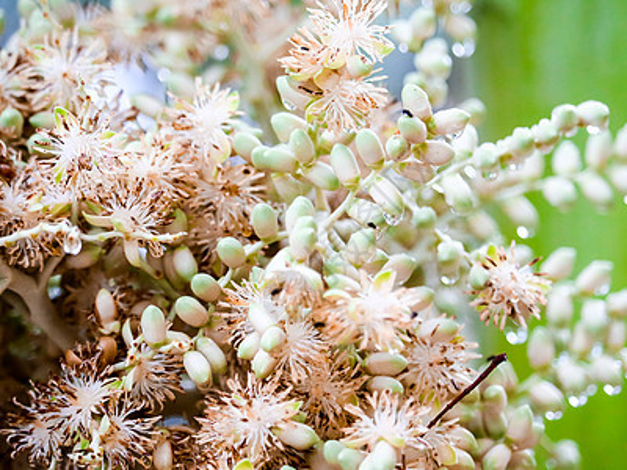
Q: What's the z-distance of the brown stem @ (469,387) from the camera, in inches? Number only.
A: 9.4
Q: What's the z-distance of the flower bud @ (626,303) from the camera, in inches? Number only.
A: 11.5
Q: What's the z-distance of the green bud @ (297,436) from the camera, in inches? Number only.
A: 9.0
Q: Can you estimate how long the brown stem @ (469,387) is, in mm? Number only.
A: 23
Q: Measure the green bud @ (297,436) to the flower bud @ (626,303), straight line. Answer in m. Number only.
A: 0.104
